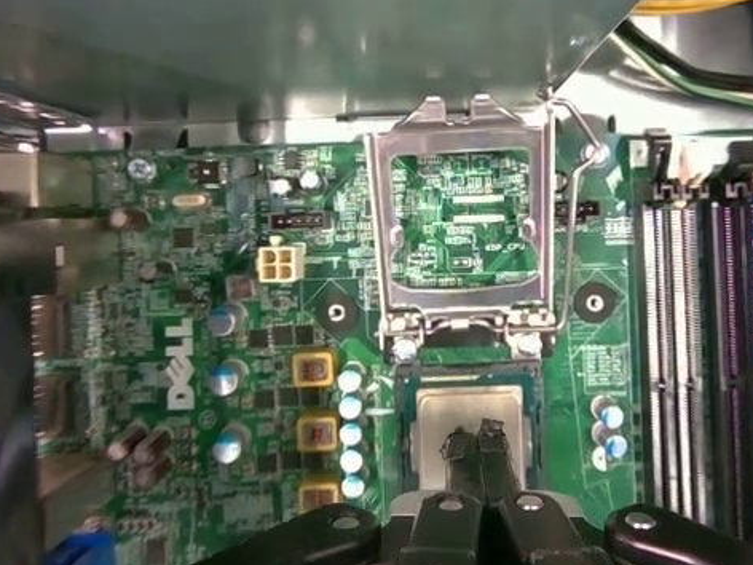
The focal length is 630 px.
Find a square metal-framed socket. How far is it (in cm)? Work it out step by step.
Position in the image: (517, 307)
Edges: (458, 115), (472, 324)
Span in the image = sqrt((472 - 458)^2 + (324 - 115)^2) = 209 px
Physical span ≈ 5.9 cm
Distance = focal length * physical span / span in the image = 630 * 5.9 / 209 = 17.8 cm
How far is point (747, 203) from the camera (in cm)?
17.8
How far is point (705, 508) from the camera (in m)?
0.184
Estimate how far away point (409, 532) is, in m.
0.097
